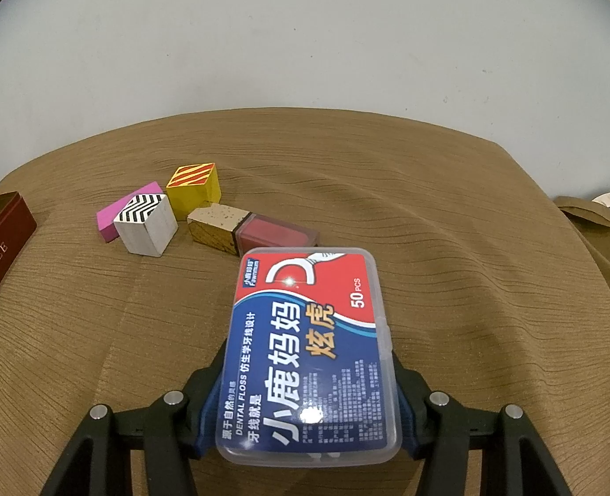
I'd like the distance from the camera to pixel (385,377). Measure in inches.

3.0

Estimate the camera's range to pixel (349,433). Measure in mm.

63

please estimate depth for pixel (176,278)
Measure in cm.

15.0

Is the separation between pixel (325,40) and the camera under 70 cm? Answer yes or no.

yes

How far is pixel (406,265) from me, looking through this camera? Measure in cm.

16.1

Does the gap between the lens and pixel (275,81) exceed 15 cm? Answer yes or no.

yes

